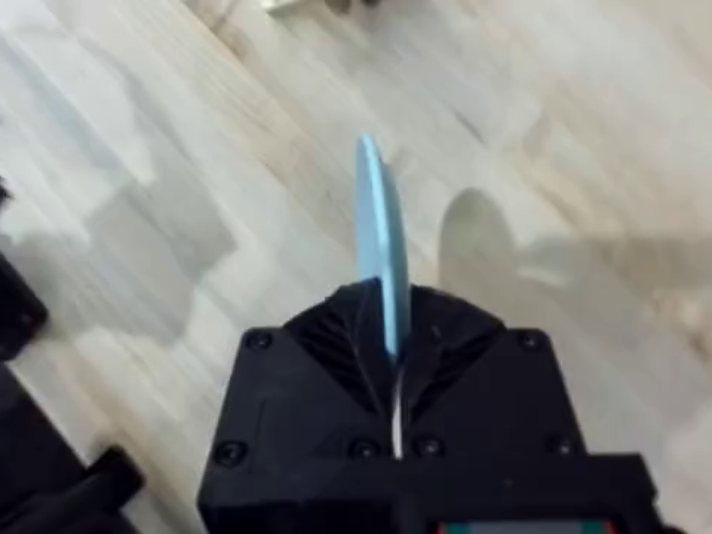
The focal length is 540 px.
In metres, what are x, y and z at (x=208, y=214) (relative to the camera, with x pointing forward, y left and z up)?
(0.466, 0.124, 0.045)

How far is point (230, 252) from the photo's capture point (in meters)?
0.462

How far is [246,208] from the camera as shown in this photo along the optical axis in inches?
17.94

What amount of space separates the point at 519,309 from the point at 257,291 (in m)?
0.212

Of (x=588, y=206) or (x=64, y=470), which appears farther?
(x=64, y=470)

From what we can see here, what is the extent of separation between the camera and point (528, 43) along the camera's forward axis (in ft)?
1.257

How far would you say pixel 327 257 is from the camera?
1.438ft

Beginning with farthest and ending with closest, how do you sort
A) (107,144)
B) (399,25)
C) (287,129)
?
(107,144) → (287,129) → (399,25)

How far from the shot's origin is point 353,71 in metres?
0.423

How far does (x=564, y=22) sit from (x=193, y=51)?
29.7 centimetres

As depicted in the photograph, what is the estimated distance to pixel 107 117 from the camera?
1.605 ft

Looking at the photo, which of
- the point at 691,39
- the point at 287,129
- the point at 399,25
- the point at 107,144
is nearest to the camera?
the point at 691,39

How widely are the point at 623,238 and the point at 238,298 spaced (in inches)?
12.02

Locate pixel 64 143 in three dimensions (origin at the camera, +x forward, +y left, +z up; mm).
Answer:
(504, 262, 112)

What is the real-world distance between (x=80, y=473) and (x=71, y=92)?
34.4cm

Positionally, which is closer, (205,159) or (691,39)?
(691,39)

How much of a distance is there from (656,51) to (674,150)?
0.070 meters

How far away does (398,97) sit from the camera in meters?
0.414

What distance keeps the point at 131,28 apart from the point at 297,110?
0.171 meters

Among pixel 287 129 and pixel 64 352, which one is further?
pixel 64 352

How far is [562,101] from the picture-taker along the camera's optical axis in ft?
1.244

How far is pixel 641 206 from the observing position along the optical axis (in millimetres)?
369

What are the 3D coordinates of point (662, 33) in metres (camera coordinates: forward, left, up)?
(0.357, -0.210, 0.161)
